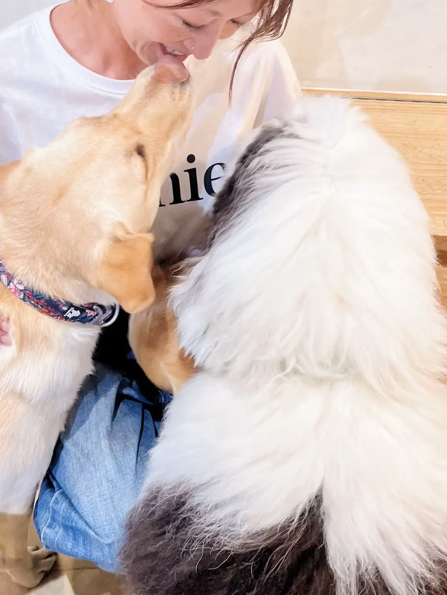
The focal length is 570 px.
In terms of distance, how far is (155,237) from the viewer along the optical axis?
1010 mm

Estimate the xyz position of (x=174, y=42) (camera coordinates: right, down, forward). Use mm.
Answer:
(-69, -356, 797)

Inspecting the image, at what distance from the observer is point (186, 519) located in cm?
71

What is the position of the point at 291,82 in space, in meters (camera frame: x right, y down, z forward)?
(0.12, -0.38, 1.03)

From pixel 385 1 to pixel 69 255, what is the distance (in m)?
0.97

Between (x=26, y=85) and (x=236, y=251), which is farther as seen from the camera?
(x=26, y=85)

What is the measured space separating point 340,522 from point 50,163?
594mm

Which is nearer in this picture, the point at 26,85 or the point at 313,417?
the point at 313,417

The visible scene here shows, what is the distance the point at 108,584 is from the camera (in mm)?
1257

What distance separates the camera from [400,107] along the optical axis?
55.3 inches

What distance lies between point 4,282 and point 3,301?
0.03 m

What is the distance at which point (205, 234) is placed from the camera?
34.4 inches

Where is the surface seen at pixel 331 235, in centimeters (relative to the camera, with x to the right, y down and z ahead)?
(12, -7, 62)

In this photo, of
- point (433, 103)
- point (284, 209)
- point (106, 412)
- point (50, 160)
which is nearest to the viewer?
point (284, 209)

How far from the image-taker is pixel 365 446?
2.11 feet

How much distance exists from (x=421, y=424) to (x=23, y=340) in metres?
0.55

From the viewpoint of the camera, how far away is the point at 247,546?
67 cm

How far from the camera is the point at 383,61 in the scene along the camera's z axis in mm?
1389

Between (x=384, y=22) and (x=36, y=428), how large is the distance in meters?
1.14

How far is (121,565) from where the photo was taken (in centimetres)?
80

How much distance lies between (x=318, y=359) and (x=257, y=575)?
0.26 m

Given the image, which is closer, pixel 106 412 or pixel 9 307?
pixel 9 307

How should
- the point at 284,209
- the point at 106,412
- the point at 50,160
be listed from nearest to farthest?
the point at 284,209
the point at 50,160
the point at 106,412
